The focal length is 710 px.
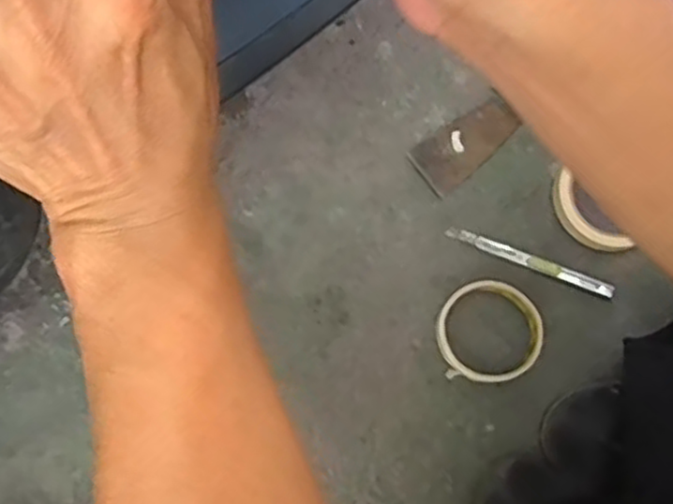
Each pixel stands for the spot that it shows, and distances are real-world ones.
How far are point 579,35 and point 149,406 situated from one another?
0.584ft

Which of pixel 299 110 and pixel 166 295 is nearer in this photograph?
pixel 166 295

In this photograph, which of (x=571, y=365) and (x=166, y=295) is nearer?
(x=166, y=295)

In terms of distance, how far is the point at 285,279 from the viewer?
620 millimetres

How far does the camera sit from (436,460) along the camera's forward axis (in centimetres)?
58.9

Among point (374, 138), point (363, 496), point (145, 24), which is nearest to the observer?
point (145, 24)

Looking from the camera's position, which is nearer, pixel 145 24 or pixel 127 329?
pixel 145 24

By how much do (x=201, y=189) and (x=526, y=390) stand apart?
44.2 cm

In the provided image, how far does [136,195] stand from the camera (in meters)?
0.239

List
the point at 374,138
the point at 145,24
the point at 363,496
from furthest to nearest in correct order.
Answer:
1. the point at 374,138
2. the point at 363,496
3. the point at 145,24

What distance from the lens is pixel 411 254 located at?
0.625 m

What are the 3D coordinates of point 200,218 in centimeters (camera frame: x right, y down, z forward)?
(-4.7, -1.2, 24.8)

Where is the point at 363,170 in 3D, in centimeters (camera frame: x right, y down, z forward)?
(2.4, -7.3, 63.6)

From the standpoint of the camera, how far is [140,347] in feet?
0.778

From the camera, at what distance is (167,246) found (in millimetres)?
242

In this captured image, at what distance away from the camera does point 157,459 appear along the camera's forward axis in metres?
0.230

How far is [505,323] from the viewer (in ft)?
2.024

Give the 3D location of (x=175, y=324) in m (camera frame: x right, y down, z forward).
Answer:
(-0.053, 0.024, 0.237)

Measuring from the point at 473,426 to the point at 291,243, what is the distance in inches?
8.64

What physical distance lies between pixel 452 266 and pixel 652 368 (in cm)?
18.0

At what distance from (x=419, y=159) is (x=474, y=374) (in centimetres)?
19.3

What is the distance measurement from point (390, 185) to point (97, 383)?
42.6 cm

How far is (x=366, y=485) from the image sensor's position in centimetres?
58.4
